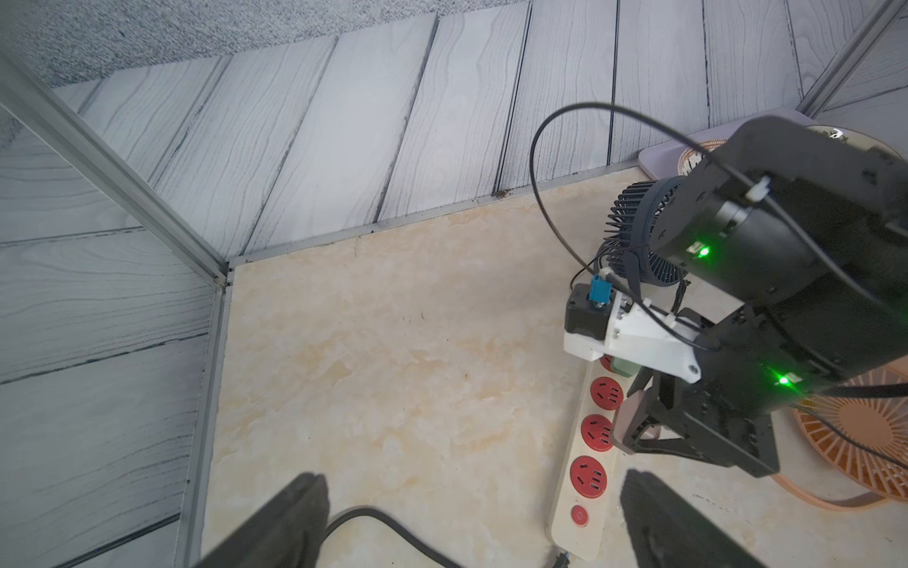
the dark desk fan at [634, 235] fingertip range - 37 centimeters.
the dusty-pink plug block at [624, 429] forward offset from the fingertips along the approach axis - 13 centimeters.
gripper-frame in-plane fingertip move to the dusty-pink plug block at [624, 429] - Right: 13 centimeters, down: 12 centimeters.
